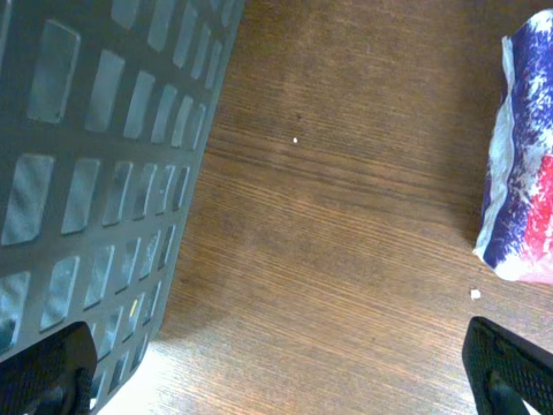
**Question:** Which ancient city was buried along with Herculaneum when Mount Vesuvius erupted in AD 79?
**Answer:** Pompeii

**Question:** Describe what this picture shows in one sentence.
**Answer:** A grey plastic basket with rectangular holes stands on a brown wooden surface, with a crinkled purple, white and red package at the right and dark gripper tips at the lower corners.

**Question:** Say whether the grey basket at <52, 174> sits closer to the lens than the point at <196, 178> does.
**Answer:** Yes.

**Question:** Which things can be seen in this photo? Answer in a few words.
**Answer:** Grey basket, colourful package, wooden surface, gripper tips

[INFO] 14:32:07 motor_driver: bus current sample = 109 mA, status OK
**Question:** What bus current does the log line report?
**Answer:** 109 mA

**Question:** What depth does the camera see the point at <42, 219> at? In cm, please. Number only.
**Answer:** 11.8

**Question:** How far back from the lens is the point at <416, 311>? In cm, please. Number only.
**Answer:** 24.4

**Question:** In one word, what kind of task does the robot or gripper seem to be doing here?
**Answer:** Tidying

